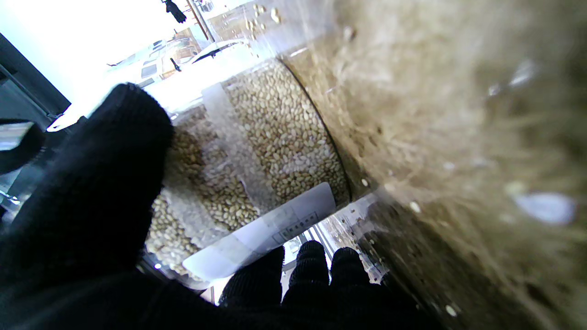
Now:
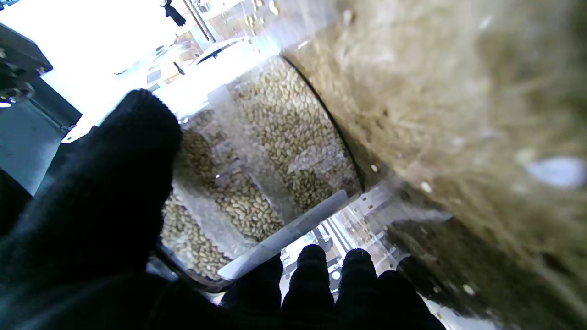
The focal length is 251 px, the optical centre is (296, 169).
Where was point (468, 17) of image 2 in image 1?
[467, 47]
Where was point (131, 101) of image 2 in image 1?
[120, 95]
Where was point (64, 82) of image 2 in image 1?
[54, 69]
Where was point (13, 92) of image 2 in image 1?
out of view
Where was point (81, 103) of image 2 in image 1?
[71, 91]
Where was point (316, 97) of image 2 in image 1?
[311, 106]
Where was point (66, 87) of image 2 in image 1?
[56, 74]
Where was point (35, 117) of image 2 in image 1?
[21, 103]
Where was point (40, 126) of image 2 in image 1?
[25, 112]
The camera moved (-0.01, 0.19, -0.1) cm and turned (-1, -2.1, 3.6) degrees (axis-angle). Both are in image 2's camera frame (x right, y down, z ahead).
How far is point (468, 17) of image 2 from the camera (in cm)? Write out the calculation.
In image 1: (467, 47)
Lens distortion: small
With the camera's turn undone = (467, 47) rotated by (1, 2.1, -3.6) degrees = (474, 27)
Parallax in y = 27 − 17 = 10 px
Pixels from centre = 27 − 169 = -142 px
Depth = (focal length × move down − pixels from centre × move ahead) ÷ parallax = (251 × 0.19 − (-142) × (-0.1)) ÷ 10 = (47.69 − 14.2) ÷ 10 = 33.49 ÷ 10 = 3.3 cm
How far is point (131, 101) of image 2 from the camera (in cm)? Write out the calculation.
In image 1: (120, 95)
Lens distortion: small
With the camera's turn undone = (120, 95) rotated by (1, 2.1, -3.6) degrees = (128, 103)
Parallax in x = 128 − 131 = -3 px, too small to triangulate
Depth ≈ 7.0 cm
